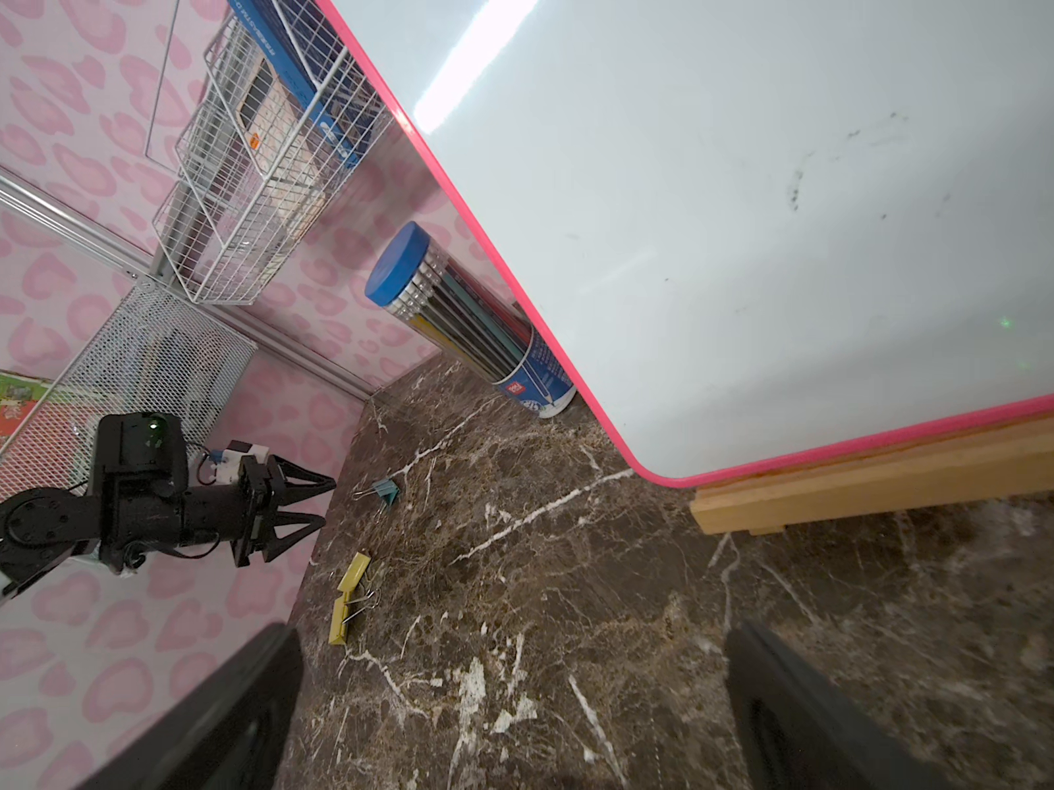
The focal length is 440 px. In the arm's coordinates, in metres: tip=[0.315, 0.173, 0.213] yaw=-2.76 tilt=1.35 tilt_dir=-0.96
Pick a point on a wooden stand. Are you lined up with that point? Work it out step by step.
Wooden stand: pixel (850, 481)
Spot straight below the gripper: (837, 766)
Gap right in the picture ~ 0.064 m
Gap up in the picture ~ 0.076 m
Picture right, in the arm's axes = (cos(yaw), sin(yaw)) = (cos(-2.76), sin(-2.76)) = (-0.928, -0.372)
Picture up, in the arm's axes = (-sin(yaw), cos(yaw)) = (0.372, -0.928)
Move = gap right * picture right + gap up * picture up = 0.064 * (-0.928, -0.372) + 0.076 * (0.372, -0.928) = (-0.031, -0.094) m
Target = tip + move = (0.315, 0.173) + (-0.031, -0.094) = (0.284, 0.079) m
Distance to move = sqrt((-0.031)**2 + (-0.094)**2) = 0.099 m
Lined up (within 0.02 m)? 0.099 >= 0.02, so no
